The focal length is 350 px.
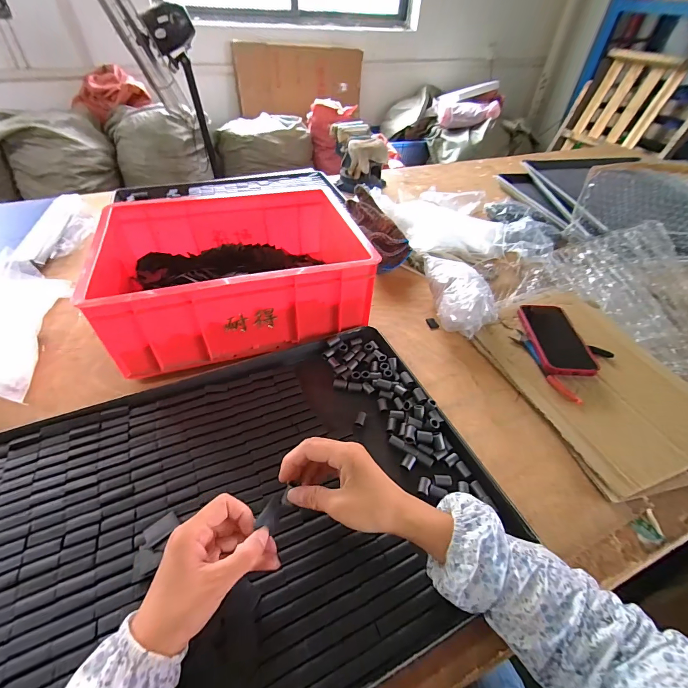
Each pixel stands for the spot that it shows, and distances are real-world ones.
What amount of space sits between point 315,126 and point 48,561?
2.501 metres

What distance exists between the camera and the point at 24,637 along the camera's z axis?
307 millimetres

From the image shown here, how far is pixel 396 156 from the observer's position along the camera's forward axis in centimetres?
245.3

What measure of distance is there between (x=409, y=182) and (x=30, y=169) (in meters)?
1.949

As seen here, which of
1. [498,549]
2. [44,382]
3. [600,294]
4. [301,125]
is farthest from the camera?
[301,125]

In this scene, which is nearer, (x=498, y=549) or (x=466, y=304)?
(x=498, y=549)

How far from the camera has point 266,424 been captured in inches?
18.45

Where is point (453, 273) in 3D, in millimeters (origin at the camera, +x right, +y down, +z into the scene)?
(205, -132, 655)

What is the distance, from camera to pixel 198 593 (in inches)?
10.55

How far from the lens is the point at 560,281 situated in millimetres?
741

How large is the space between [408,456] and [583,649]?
0.729 ft

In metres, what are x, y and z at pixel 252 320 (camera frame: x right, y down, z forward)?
(-0.137, -0.035, 0.526)

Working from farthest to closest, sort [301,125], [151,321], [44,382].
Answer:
1. [301,125]
2. [44,382]
3. [151,321]

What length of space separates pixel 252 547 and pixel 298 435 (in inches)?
6.74

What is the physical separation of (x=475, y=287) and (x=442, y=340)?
0.104m

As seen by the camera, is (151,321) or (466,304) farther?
(466,304)

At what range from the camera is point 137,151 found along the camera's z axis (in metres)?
1.957

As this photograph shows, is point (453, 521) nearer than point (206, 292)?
Yes

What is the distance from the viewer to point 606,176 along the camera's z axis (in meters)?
0.714

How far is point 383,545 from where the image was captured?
0.366m

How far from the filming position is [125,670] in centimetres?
23.7

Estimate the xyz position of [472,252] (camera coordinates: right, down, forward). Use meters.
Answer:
(0.313, -0.223, 0.855)

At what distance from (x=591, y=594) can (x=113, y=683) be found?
0.367 m
